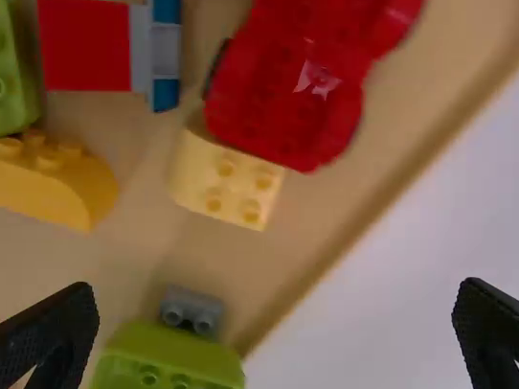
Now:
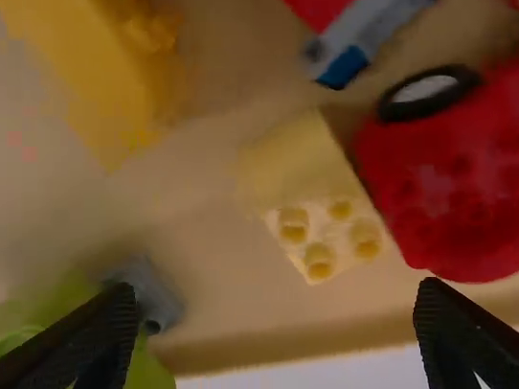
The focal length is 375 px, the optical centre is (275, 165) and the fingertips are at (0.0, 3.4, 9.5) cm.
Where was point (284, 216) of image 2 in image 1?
[204, 199]
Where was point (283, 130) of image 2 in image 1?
[175, 153]
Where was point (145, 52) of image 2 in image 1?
[57, 170]
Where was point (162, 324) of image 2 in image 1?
[209, 322]
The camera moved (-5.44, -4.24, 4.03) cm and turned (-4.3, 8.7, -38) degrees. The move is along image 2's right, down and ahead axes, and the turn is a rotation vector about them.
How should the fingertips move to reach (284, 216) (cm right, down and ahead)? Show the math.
In image 1: (204, 199)
Lens distortion: small
Without the rotation = (204, 199) rotated by (4.3, -8.7, 38) degrees = (150, 102)
Shift in x = 150 − 284 = -134 px
Pixels from centre = 150 − 275 = -125 px
Depth = (focal length × move right − pixels from centre × move ahead) ÷ shift = (375 × (-5.44) − (-125) × 4.03) ÷ (-134) = (-2040 − (-503.75)) ÷ (-134) = -1536.25 ÷ (-134) = 11.5 cm
Right of the camera = (x − centre x) × depth ÷ focal length = (284 − 275) × 11.5 ÷ 375 = 0.3 cm
Down from the camera = (y − centre y) × depth ÷ focal length = (216 − 165) × 11.5 ÷ 375 = 1.6 cm
Offset = (right, down, depth) − fingertips = (0.3, 1.6, 11.5) − (0.0, 3.4, 9.5) = (0.3, -1.8, 2.0) cm
Between the fingers? no
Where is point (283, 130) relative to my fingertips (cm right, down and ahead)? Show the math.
In image 1: (175, 153)
Lens distortion: small
Without the rotation = (175, 153) rotated by (4.3, -8.7, 38) degrees = (154, 44)
Shift in x = 154 − 283 = -129 px
Pixels from centre = 154 − 275 = -121 px
Depth = (focal length × move right − pixels from centre × move ahead) ÷ shift = (375 × (-5.44) − (-121) × 4.03) ÷ (-129) = (-2040 − (-487.63)) ÷ (-129) = -1552.37 ÷ (-129) = 12.0 cm
Right of the camera = (x − centre x) × depth ÷ focal length = (283 − 275) × 12.0 ÷ 375 = 0.3 cm
Down from the camera = (y − centre y) × depth ÷ focal length = (130 − 165) × 12.0 ÷ 375 = -1.1 cm
Offset = (right, down, depth) − fingertips = (0.3, -1.1, 12.0) − (0.0, 3.4, 9.5) = (0.3, -4.5, 2.5) cm
Between the fingers? no
